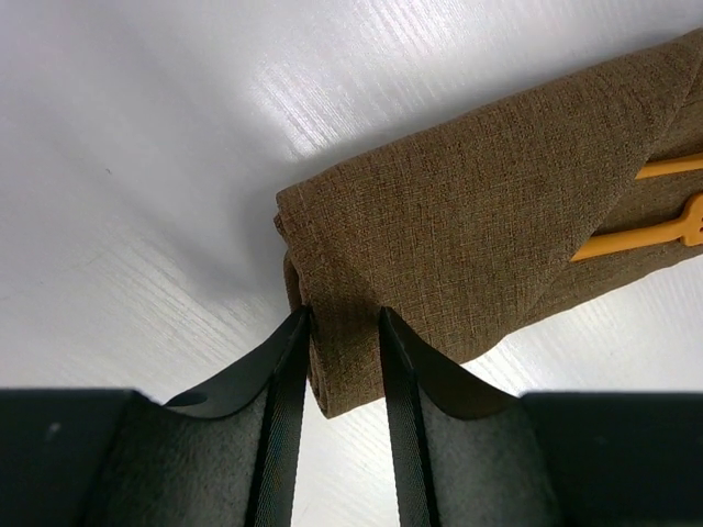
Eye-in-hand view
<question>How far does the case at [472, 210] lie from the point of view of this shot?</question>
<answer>Depth: 14.4 cm.</answer>
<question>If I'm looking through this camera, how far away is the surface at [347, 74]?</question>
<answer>Its depth is about 13.8 cm.</answer>
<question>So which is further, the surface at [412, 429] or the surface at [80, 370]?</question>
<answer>Farther: the surface at [80, 370]</answer>
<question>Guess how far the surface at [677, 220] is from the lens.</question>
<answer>17.5 cm.</answer>
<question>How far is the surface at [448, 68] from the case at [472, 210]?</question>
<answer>Roughly 5.0 cm in a straight line.</answer>
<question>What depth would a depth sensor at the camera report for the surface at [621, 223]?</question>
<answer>I'd say 17.0 cm.</answer>
